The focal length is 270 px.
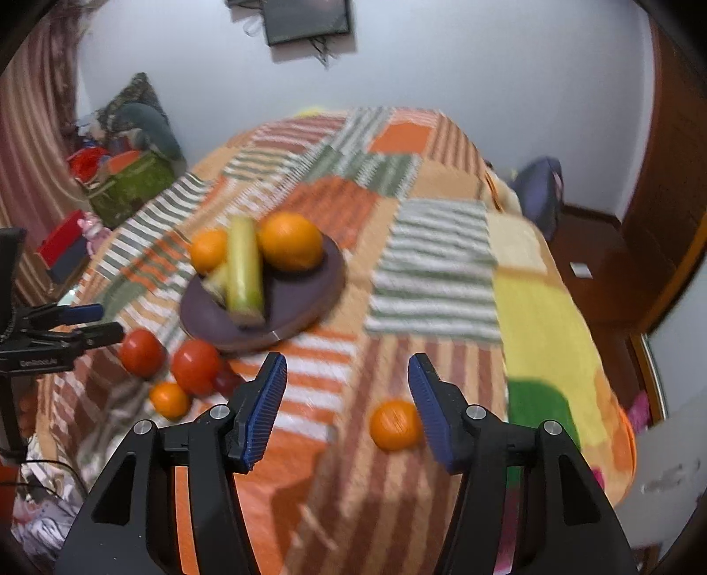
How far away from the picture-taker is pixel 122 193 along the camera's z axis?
104.1 centimetres

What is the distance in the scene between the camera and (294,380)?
0.21 meters

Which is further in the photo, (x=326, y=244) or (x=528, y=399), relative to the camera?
(x=326, y=244)

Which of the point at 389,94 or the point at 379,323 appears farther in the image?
the point at 389,94

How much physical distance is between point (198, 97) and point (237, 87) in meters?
0.26

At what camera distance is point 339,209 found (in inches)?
14.96

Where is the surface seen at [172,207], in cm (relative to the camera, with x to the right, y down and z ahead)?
(-34.6, -17.1, 44.7)

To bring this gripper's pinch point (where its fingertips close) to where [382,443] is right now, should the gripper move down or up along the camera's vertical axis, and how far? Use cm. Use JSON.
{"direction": "down", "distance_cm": 6.1}

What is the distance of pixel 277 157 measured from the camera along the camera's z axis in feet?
1.70

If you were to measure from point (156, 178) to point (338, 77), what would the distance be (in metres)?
1.19

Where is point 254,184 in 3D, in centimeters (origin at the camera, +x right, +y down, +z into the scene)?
(-17.9, -21.3, 48.5)

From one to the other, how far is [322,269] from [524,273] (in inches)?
9.50

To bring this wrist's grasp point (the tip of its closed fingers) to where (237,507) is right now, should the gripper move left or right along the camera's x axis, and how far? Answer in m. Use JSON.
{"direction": "left", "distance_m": 0.027}

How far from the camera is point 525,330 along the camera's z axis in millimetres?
226

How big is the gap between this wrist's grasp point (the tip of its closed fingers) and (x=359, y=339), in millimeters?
100

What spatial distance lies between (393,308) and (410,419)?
12.2 cm

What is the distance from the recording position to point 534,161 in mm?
1051

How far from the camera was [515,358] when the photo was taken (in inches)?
7.93

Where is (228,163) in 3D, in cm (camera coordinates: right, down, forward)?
(-26.0, -28.6, 51.6)

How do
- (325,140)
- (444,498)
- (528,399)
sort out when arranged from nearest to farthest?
(444,498)
(528,399)
(325,140)

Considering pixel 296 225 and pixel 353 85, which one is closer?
pixel 296 225

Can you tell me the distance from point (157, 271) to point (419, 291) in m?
0.36

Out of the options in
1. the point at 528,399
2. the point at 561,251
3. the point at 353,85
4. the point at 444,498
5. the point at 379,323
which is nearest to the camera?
the point at 444,498

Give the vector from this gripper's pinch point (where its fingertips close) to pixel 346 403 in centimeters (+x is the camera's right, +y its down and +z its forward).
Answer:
(-0.1, 4.5, 6.3)

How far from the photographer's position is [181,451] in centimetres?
6.0

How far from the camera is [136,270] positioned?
32.9cm

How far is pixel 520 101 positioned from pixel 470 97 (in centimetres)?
28.6
